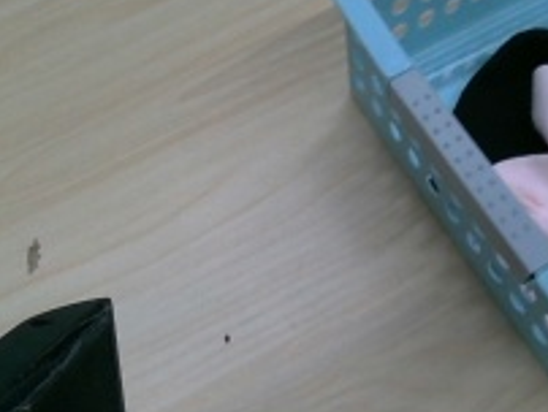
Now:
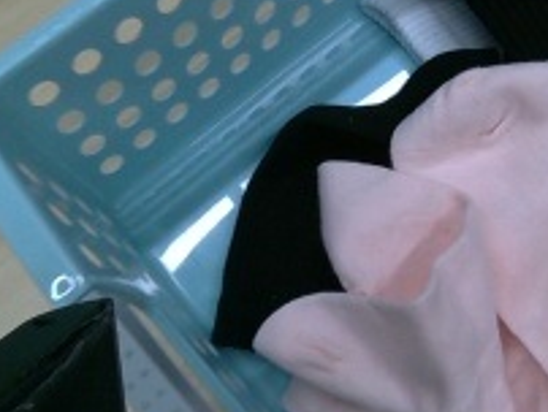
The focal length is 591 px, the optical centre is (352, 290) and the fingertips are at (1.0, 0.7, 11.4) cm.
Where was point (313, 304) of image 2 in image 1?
[523, 164]
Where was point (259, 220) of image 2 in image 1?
[472, 114]
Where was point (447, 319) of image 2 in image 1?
out of view
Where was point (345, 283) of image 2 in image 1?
out of view
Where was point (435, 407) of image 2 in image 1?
out of view
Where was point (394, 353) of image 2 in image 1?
out of view
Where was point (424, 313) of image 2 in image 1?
out of view
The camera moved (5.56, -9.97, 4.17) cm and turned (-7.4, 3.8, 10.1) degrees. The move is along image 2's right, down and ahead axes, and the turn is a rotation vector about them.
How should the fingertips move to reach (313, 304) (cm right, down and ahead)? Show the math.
Same point in image 1: (523, 164)
Lens distortion: small
Corrected for the turn = (523, 164) rotated by (7.4, -3.8, -10.1) degrees = (455, 59)
Disparity in y = 59 - 304 = -245 px
Pixels from centre = 59 - 290 = -231 px
Depth = (focal length * move down - pixels from centre * move ahead) / disparity = (591 * (-9.97) - (-231) * 4.17) / (-245) = (-5892.27 - (-963.27)) / (-245) = -4929 / (-245) = 20.1 cm
Right of the camera = (x - centre x) * depth / focal length = (313 - 352) * 20.1 / 591 = -1.3 cm
Down from the camera = (y - centre y) * depth / focal length = (304 - 290) * 20.1 / 591 = 0.5 cm
From the fingertips = (right, down, depth) - fingertips = (-1.3, 0.5, 20.1) - (1.0, 0.7, 11.4) = (-2.3, -0.2, 8.7) cm
Between the fingers? no
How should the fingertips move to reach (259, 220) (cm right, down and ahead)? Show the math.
Same point in image 1: (472, 114)
Lens distortion: small
Corrected for the turn = (472, 114) rotated by (7.4, -3.8, -10.1) degrees = (396, 14)
Disparity in y = 14 - 220 = -206 px
Pixels from centre = 14 - 290 = -276 px
Depth = (focal length * move down - pixels from centre * move ahead) / disparity = (591 * (-9.97) - (-276) * 4.17) / (-206) = (-5892.27 - (-1150.92)) / (-206) = -4741.35 / (-206) = 23.0 cm
Right of the camera = (x - centre x) * depth / focal length = (259 - 352) * 23.0 / 591 = -3.6 cm
Down from the camera = (y - centre y) * depth / focal length = (220 - 290) * 23.0 / 591 = -2.7 cm
From the fingertips = (right, down, depth) - fingertips = (-3.6, -2.7, 23.0) - (1.0, 0.7, 11.4) = (-4.6, -3.4, 11.6) cm
Between the fingers? no
